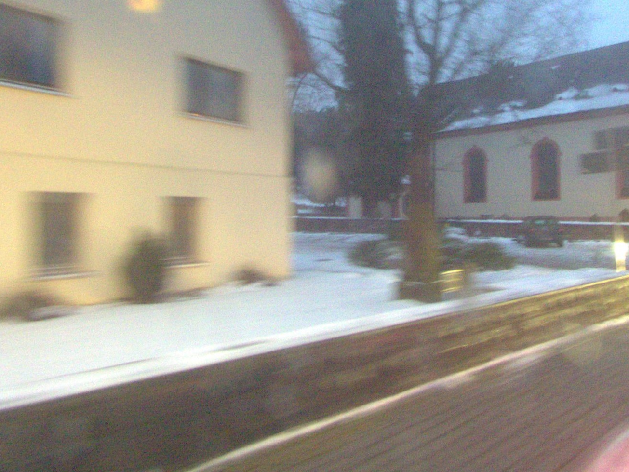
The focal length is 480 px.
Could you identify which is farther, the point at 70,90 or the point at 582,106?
the point at 582,106

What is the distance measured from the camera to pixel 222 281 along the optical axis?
9.90m

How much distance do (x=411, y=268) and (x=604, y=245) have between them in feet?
57.1

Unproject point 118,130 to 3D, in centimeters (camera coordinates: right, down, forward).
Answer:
(-335, -175, 826)

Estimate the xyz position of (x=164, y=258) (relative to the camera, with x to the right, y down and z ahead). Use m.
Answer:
(-2.53, 0.35, 8.19)

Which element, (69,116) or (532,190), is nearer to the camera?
(69,116)

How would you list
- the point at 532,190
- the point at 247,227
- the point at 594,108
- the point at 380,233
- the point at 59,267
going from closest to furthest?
the point at 59,267 → the point at 247,227 → the point at 380,233 → the point at 594,108 → the point at 532,190

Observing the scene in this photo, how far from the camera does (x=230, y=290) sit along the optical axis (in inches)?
372

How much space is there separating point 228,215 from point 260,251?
3.83ft

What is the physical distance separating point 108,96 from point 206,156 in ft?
6.90

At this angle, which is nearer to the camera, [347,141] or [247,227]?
[247,227]

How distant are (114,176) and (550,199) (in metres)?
32.9

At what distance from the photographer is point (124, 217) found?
8361 millimetres

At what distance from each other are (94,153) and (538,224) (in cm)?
1920

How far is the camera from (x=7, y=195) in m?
7.07

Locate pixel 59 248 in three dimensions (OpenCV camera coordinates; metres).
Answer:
(-4.11, 0.19, 7.90)

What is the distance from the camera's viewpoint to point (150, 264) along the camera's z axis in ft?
26.8

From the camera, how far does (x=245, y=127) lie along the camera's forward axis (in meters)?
10.3

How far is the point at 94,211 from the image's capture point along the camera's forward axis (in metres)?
7.99

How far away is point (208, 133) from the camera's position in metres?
9.63

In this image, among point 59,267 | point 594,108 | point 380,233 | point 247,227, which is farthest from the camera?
point 594,108

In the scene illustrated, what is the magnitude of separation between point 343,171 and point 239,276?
2839 cm

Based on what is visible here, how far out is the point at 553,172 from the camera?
3419 cm
